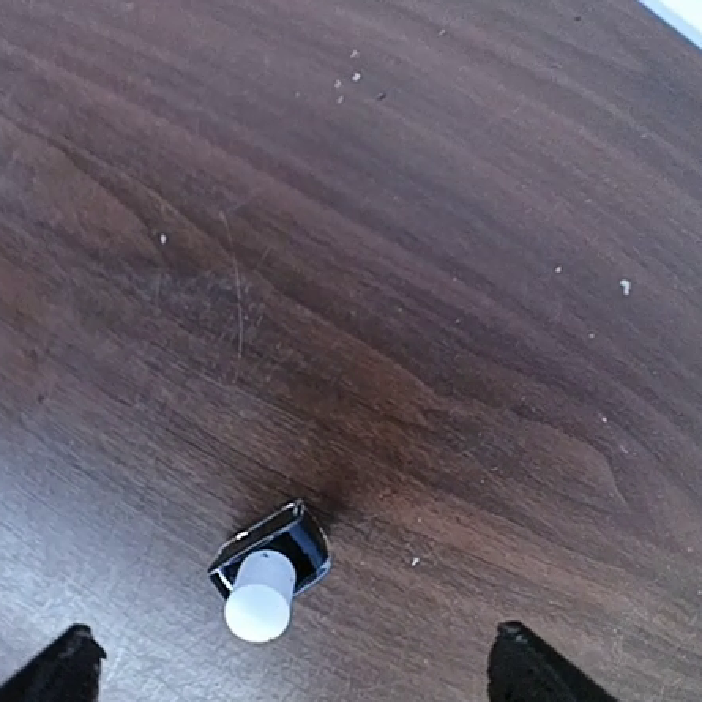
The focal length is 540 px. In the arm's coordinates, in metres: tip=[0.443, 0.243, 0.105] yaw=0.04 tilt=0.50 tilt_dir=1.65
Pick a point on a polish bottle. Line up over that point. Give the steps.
Polish bottle: at (267, 565)
Spot straight below the gripper: (297, 615)
Gap right in the picture ≈ -0.009 m
Gap up in the picture ≈ 0.007 m
Picture right, in the arm's axes = (cos(yaw), sin(yaw)) = (cos(0.04), sin(0.04)) = (0.999, 0.040)
Picture up, in the arm's axes = (-sin(yaw), cos(yaw)) = (-0.040, 0.999)
Move = gap right × picture right + gap up × picture up = -0.009 × (0.999, 0.040) + 0.007 × (-0.040, 0.999) = (-0.009, 0.007) m
Goal = tip + move = (0.443, 0.243) + (-0.009, 0.007) = (0.434, 0.250) m
Length of the move = √((-0.009)² + 0.007²) = 0.011 m
Lined up before moving (within 0.02 m)? 0.011 < 0.02, so yes
